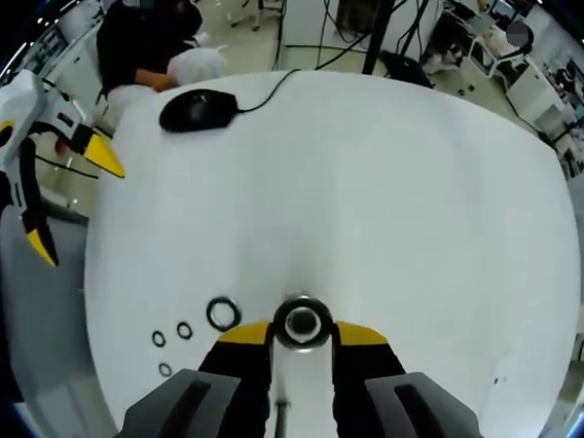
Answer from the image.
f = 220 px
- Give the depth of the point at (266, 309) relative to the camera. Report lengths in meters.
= 0.184
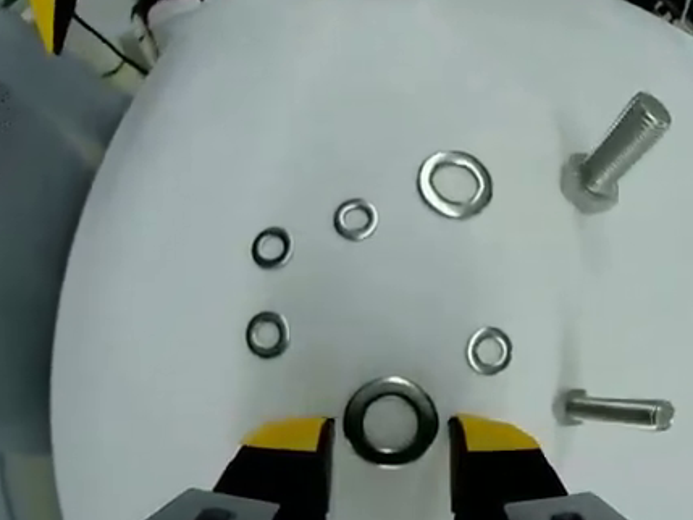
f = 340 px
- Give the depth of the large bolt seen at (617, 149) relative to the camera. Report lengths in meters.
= 0.101
